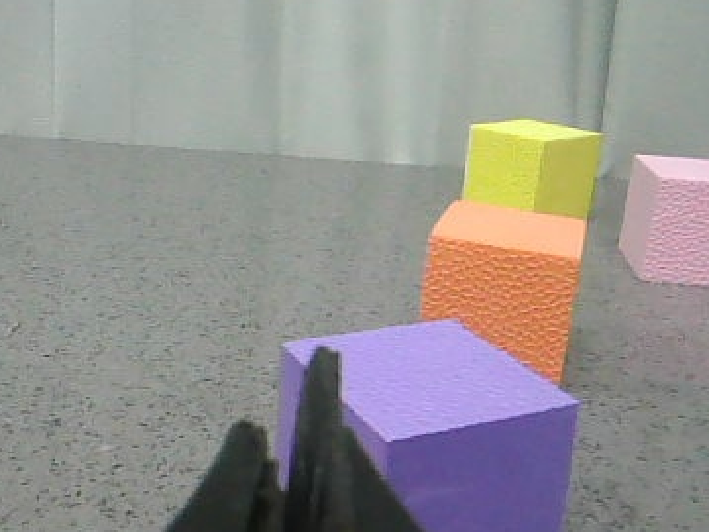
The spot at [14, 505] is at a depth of 28.7 centimetres.
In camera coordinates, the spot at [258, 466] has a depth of 10.8 centimetres.
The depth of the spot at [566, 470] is 26.0 centimetres.
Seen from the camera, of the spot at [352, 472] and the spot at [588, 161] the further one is the spot at [588, 161].
